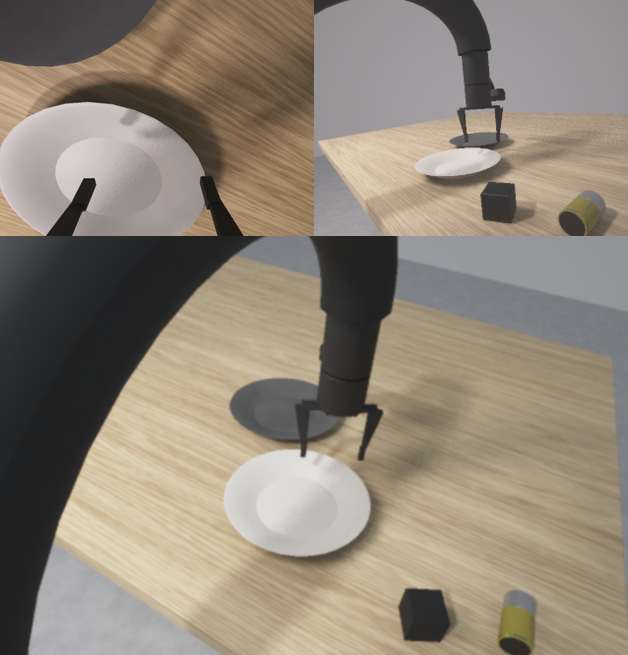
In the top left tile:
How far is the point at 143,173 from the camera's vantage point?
18.6 cm

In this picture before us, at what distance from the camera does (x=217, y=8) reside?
125mm

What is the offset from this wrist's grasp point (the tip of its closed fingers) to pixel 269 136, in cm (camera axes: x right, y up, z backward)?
(11.1, 2.7, -4.2)

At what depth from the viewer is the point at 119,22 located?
112 millimetres

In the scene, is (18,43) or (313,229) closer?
(18,43)

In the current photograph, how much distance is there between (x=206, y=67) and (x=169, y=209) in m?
0.152

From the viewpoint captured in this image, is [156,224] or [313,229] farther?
[313,229]

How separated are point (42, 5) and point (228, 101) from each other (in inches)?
5.98

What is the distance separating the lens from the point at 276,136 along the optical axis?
17.0cm

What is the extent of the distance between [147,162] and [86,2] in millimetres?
137

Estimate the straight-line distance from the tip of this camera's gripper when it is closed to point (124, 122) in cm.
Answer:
4.9

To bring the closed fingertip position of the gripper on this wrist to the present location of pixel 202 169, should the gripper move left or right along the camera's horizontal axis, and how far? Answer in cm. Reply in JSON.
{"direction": "right", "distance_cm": 4.6}

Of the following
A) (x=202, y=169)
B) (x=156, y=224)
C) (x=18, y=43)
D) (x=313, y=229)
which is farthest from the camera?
(x=313, y=229)

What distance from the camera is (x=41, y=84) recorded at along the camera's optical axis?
0.150 m

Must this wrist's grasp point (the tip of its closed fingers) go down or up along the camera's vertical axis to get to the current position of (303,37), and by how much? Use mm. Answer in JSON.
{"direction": "up", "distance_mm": 102}

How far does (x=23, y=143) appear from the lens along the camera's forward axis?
0.507 feet

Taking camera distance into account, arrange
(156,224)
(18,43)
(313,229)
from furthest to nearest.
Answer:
(313,229) > (156,224) > (18,43)

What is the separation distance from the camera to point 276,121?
0.163 meters

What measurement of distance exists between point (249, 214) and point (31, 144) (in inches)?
9.65

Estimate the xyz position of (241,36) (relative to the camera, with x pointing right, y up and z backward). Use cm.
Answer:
(6.2, 5.9, -13.2)

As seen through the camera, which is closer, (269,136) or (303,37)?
(303,37)

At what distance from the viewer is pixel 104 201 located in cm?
20.5

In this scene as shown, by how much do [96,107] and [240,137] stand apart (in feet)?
0.425

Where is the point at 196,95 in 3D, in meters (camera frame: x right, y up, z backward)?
(0.033, 0.019, -0.153)

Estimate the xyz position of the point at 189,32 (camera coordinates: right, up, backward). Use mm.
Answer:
(24, 61, -132)

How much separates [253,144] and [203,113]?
0.201 ft

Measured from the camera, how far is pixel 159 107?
15.8cm
